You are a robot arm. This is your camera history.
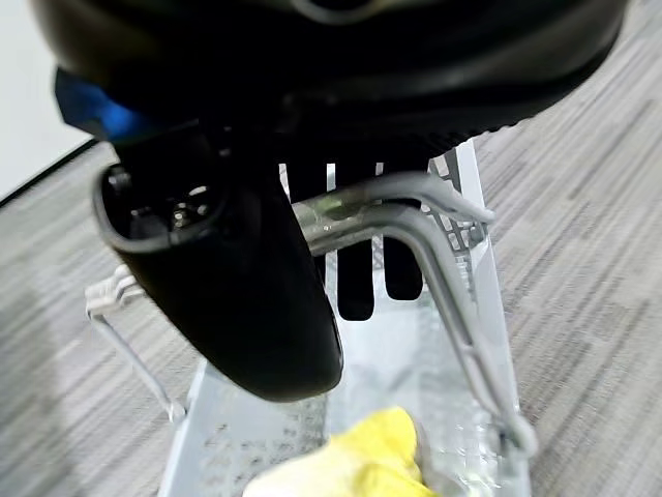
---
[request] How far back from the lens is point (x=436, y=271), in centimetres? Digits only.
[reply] 8.7
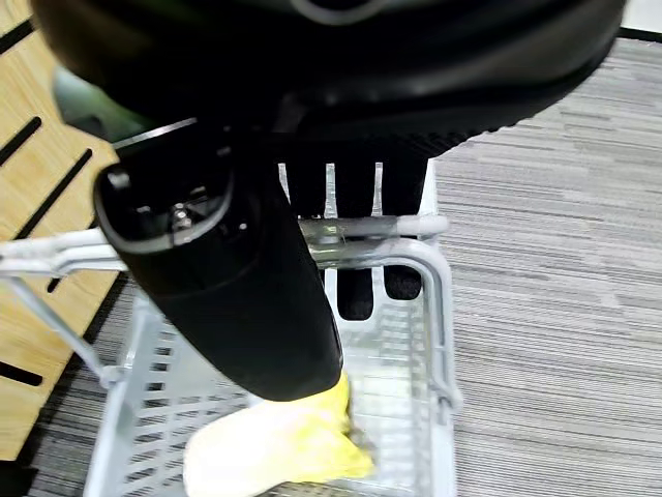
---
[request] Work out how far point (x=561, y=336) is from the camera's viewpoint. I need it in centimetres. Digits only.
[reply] 62.9
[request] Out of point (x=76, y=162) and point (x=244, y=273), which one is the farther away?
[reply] point (x=76, y=162)
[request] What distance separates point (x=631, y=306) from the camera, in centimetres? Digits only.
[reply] 66.3
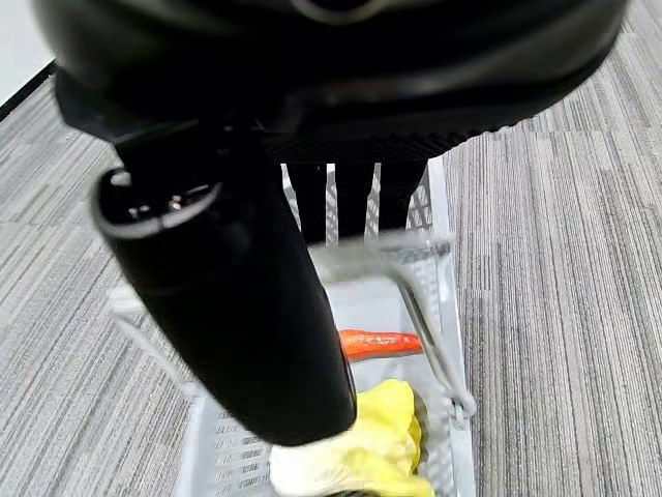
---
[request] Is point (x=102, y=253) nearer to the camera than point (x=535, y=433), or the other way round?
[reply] point (x=535, y=433)
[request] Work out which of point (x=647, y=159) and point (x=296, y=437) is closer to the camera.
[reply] point (x=296, y=437)
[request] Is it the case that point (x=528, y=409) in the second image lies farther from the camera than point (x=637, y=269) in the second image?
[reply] no
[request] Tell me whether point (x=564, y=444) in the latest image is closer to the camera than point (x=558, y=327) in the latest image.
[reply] yes
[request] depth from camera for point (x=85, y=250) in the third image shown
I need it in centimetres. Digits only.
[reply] 101.4
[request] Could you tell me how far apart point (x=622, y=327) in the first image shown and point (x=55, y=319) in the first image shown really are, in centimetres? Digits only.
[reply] 160.6
